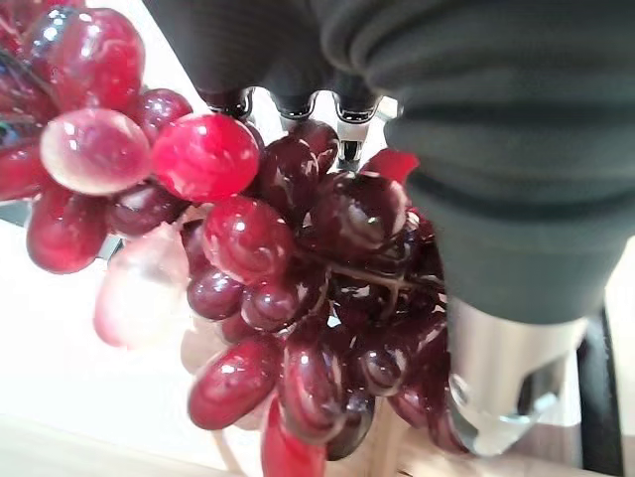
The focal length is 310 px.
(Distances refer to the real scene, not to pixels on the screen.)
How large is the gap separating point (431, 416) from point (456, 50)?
0.094 meters

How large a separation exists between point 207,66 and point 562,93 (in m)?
0.088

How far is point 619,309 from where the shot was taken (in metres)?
0.134

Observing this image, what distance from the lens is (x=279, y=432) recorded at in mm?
106

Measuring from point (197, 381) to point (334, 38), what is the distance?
117 millimetres

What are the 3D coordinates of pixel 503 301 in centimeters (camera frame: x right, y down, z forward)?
(3.7, 0.9, 6.4)

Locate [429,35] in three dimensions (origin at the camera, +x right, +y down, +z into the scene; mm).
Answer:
(16, -35, 49)

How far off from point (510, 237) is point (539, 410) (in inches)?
1.85

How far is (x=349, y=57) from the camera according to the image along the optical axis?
0.067 m

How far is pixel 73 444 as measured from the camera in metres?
0.115

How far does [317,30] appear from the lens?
0.233 feet

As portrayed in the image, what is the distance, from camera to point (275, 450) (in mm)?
107

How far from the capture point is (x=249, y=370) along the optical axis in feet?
0.344

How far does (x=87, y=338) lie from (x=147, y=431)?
0.045m

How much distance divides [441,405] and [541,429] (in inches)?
2.35

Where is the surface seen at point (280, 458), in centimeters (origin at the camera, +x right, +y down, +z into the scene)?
(-1.5, 6.9, 10.6)

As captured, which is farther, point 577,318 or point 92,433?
point 92,433

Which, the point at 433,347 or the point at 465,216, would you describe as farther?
the point at 433,347

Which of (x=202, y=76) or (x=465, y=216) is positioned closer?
(x=465, y=216)

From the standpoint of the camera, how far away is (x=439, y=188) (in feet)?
0.205

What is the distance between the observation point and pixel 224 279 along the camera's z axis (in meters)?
0.110
